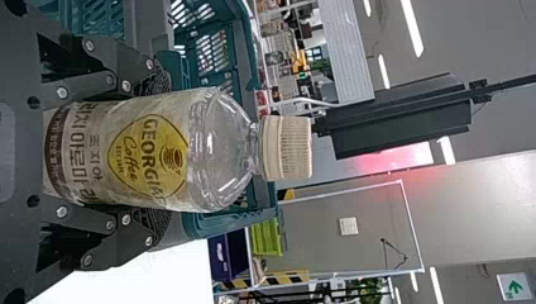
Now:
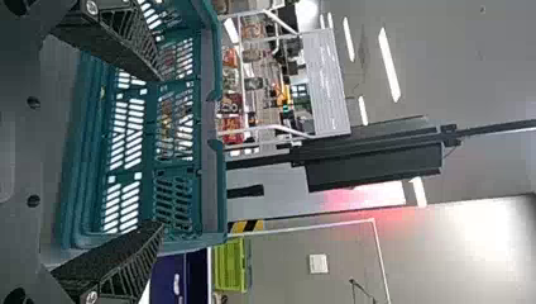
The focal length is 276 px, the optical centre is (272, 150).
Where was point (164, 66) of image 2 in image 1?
[203, 60]
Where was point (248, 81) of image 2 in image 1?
[269, 56]
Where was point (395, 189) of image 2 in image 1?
[422, 149]
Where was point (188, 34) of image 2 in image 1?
[221, 27]
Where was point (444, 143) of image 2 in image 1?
[473, 100]
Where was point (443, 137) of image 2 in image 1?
[472, 94]
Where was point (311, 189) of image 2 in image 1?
[339, 156]
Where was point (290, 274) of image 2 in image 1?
[322, 237]
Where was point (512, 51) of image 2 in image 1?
out of view
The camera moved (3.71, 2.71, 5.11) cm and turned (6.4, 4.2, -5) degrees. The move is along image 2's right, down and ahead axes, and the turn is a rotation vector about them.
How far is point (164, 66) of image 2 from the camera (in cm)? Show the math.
Same point in image 1: (203, 60)
Lens distortion: small
Corrected for the turn = (203, 60) rotated by (-6.4, -4.2, 5) degrees = (190, 85)
Parallax in x = 190 - 164 = 26 px
Pixels from centre = 190 - 272 = -82 px
Depth = (focal length * move right - pixels from centre * move ahead) / parallax = (276 * 3.71 - (-82) * 5.11) / 26 = (1023.96 - (-419.02)) / 26 = 1442.98 / 26 = 55.5 cm
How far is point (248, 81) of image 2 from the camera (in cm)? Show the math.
Same point in image 1: (269, 56)
Lens distortion: small
Corrected for the turn = (269, 56) rotated by (-6.4, -4.2, 5) degrees = (256, 88)
Parallax in x = 256 - 248 = 8 px, too small to triangulate
Depth by eye ~ 145.2 cm
